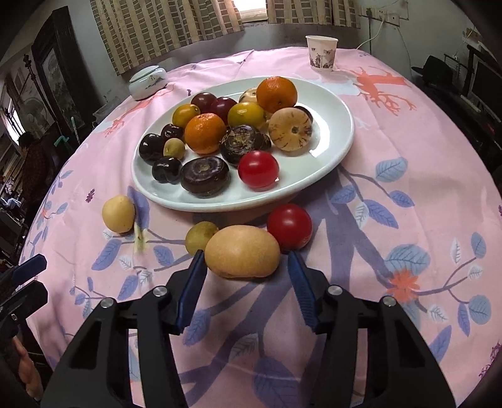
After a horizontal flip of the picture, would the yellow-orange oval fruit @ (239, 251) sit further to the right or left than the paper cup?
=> right
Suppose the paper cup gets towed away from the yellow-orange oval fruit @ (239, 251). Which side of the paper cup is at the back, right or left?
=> left
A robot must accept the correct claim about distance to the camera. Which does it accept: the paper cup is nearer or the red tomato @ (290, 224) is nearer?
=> the red tomato is nearer
